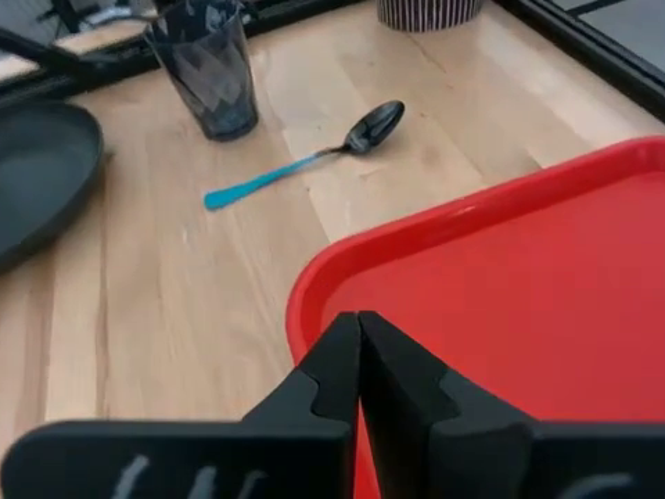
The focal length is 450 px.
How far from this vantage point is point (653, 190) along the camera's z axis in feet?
1.139

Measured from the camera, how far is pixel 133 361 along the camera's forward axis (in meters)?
0.319

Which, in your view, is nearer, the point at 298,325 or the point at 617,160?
the point at 298,325

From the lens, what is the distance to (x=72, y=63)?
53.6 centimetres

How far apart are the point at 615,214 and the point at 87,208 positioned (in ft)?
1.503

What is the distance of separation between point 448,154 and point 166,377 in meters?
0.294

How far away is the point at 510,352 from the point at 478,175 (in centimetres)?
15.9

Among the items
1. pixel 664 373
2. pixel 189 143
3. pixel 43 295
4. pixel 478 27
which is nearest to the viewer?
pixel 664 373

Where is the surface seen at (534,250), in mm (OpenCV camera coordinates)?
(145, 0, 330)

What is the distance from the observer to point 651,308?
11.51 inches

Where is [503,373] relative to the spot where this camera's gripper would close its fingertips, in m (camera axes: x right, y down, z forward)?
(0.100, 0.057, 0.170)

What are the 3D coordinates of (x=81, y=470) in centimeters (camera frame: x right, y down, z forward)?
(-2.0, 1.8, 3.5)

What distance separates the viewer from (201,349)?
0.317 m

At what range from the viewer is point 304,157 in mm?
425

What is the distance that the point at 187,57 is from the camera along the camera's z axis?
38.0 centimetres

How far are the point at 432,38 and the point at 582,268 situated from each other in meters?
0.327

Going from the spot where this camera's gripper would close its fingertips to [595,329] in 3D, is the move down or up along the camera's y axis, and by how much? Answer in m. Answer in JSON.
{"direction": "down", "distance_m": 0.031}

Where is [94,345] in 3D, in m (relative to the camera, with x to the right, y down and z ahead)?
(-0.181, 0.073, 0.330)

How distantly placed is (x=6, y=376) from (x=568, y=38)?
0.588 meters

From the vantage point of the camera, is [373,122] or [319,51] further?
[319,51]

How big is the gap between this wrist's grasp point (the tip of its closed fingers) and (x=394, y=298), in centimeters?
21.4

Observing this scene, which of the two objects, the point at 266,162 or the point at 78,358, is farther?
the point at 266,162

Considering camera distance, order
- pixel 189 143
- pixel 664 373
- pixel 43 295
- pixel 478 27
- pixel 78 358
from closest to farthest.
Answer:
pixel 664 373 < pixel 78 358 < pixel 43 295 < pixel 189 143 < pixel 478 27

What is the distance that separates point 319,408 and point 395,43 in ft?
1.741

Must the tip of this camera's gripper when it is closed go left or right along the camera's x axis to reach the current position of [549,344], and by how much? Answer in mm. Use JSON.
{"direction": "right", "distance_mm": 131}

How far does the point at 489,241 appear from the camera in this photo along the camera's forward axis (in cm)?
33.8

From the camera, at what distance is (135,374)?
1.023 feet
